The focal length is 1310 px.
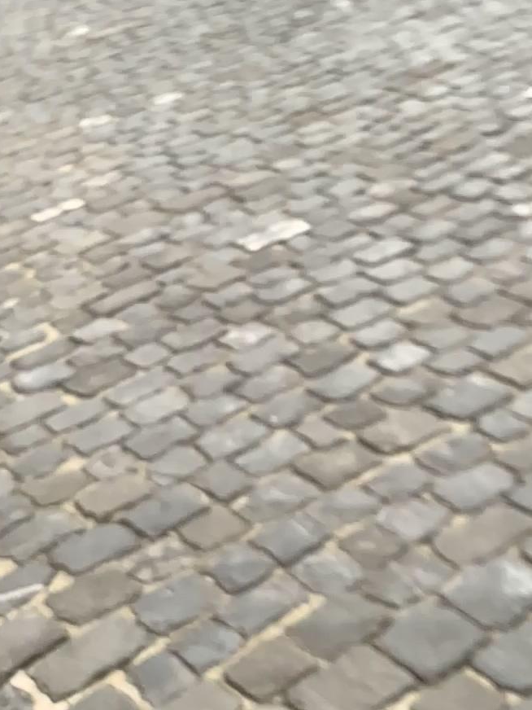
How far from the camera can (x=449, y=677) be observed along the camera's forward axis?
2.06 meters

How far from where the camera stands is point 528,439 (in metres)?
2.65

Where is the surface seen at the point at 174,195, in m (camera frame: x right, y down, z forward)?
(-0.31, -0.54, 4.43)

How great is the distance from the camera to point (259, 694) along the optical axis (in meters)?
2.08

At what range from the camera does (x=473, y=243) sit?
11.8ft

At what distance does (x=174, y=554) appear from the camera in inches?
97.2

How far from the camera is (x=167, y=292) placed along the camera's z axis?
3.62 metres

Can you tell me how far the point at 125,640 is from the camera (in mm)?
2257

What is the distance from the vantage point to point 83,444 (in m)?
2.91

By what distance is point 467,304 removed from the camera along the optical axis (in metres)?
3.25

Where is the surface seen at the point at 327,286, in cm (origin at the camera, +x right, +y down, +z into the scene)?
(16, -18, 349)

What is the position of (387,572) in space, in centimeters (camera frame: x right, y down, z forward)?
(21, 38, 233)
